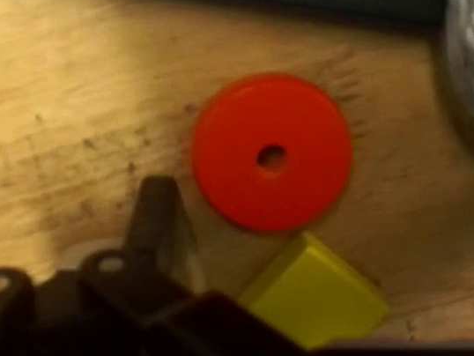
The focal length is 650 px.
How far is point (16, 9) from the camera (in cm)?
14.3
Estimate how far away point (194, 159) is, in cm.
14.6
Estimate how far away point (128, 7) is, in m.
0.144
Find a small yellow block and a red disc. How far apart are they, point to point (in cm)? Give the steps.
Small yellow block: pixel (312, 298), depth ≈ 15.4 cm
Red disc: pixel (272, 144), depth ≈ 14.4 cm
Difference across the image ≈ 3.9 cm
Depth difference = 15.4 - 14.4 = 1.0 cm
Straight-line distance = √(difference across the image² + depth difference²) = √(3.9² + 1.0²) = 4.0 cm
